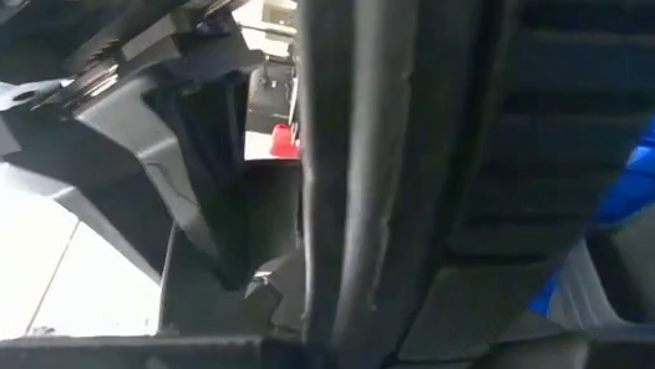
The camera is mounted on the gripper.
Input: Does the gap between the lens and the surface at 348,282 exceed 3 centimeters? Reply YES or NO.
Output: YES.
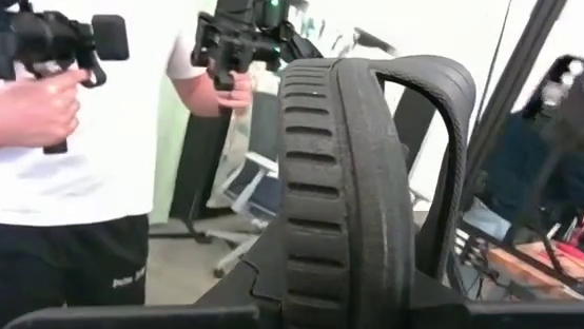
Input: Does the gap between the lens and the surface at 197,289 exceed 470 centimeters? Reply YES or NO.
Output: NO.
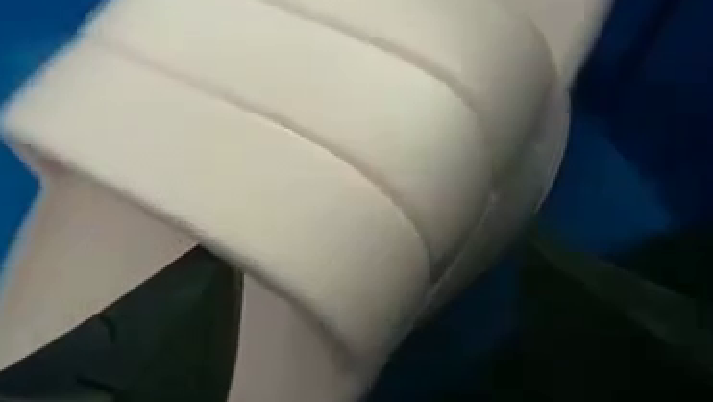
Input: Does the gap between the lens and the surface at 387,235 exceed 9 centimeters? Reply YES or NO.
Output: YES.
